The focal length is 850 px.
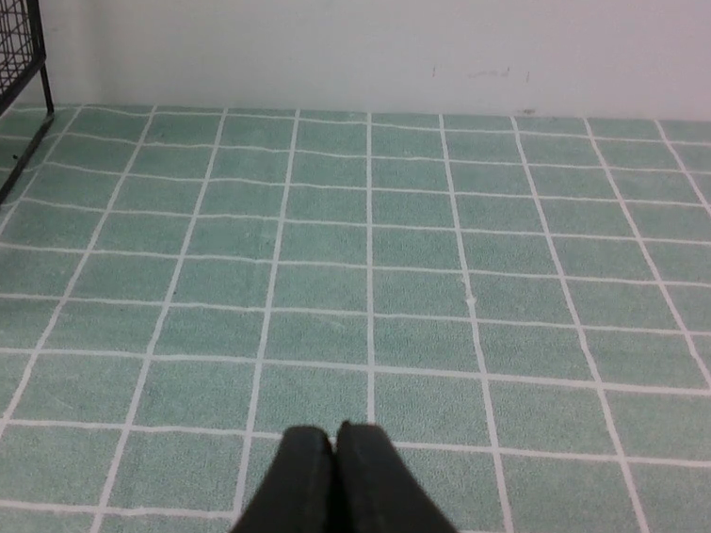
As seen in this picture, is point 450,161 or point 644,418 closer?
point 644,418

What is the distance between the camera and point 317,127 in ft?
1.901

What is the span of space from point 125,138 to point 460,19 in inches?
9.13

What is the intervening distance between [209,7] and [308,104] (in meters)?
0.094

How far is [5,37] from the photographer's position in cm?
52.3

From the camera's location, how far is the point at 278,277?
1.425 ft

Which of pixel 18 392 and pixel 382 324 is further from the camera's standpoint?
pixel 382 324

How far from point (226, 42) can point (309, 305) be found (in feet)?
0.782

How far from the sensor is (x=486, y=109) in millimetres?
600

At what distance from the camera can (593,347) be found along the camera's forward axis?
40.1cm

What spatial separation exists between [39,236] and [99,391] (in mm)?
131

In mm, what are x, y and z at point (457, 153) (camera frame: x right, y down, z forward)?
(66, -74, 558)

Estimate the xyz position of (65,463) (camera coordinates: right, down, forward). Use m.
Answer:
(-0.113, 0.077, 0.327)

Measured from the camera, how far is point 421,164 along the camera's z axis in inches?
21.31

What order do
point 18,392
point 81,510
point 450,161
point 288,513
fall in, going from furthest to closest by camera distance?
point 450,161 > point 18,392 > point 81,510 > point 288,513

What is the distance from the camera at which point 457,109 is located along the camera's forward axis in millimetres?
600

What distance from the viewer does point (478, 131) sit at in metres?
0.582

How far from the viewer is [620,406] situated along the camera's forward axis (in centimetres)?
37.0

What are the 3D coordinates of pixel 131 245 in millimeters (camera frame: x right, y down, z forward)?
(-120, -11, 452)

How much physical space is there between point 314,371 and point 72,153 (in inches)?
9.86

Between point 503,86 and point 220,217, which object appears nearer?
point 220,217

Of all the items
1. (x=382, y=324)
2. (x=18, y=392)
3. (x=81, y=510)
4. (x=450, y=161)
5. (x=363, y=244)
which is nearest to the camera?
(x=81, y=510)

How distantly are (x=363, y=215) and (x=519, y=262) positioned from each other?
9.2 cm
